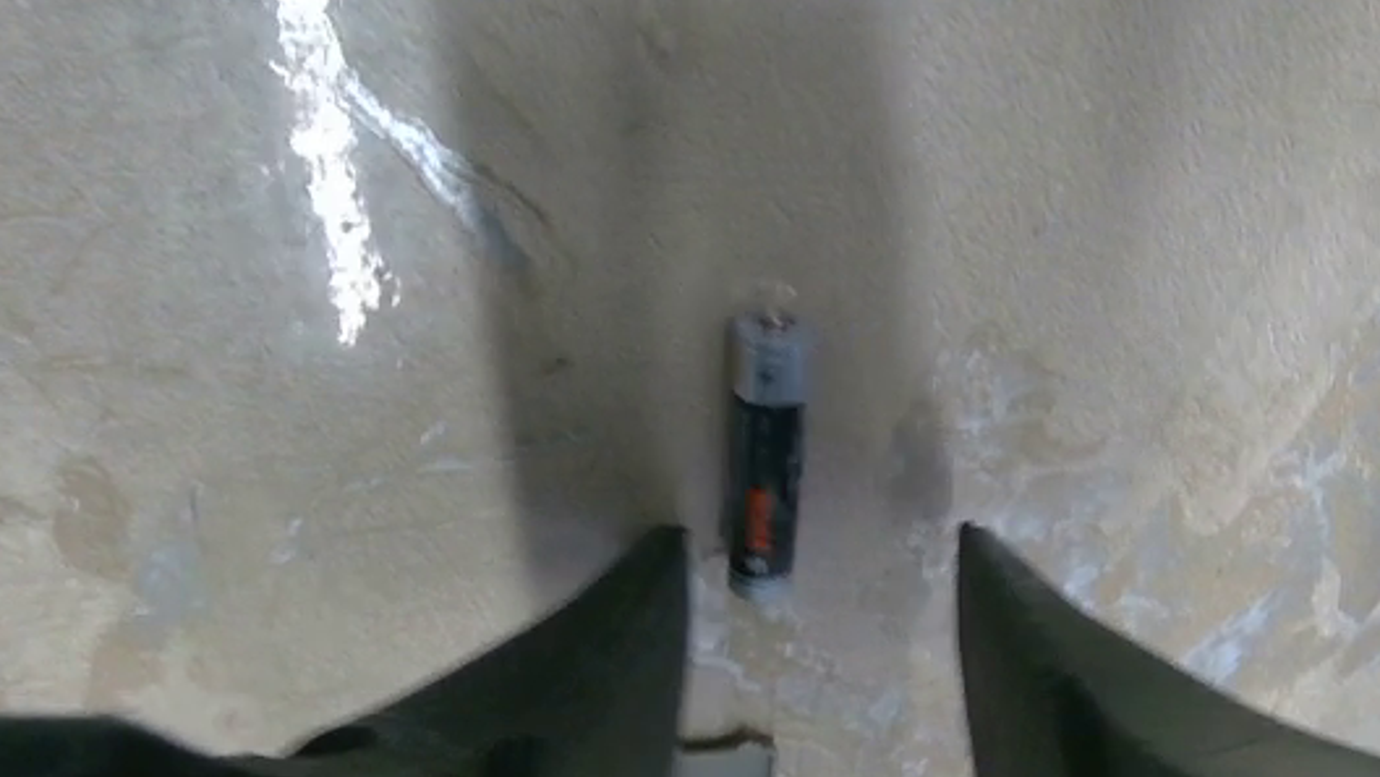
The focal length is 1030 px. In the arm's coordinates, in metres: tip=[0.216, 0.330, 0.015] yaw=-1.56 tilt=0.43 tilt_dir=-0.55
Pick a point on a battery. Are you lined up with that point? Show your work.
Battery: at (769, 341)
Going straight down, the gripper lands at: (811, 521)
Gap right in the image ≈ -0.007 m
Gap up in the image ≈ 0.031 m
Image right, in the arm's axes = (cos(yaw), sin(yaw)) = (cos(-1.56), sin(-1.56)) = (0.011, -1.000)
Image up, in the arm's axes = (-sin(yaw), cos(yaw)) = (1.000, 0.011)
Move = gap right × image right + gap up × image up = -0.007 × (0.011, -1.000) + 0.031 × (1.000, 0.011) = (0.031, 0.007) m
Goal = tip + move = (0.216, 0.330) + (0.031, 0.007) = (0.247, 0.337) m
Length of the move = √(0.031² + 0.007²) = 0.032 m
Lined up (within 0.02 m)? 0.032 ≥ 0.02, so no
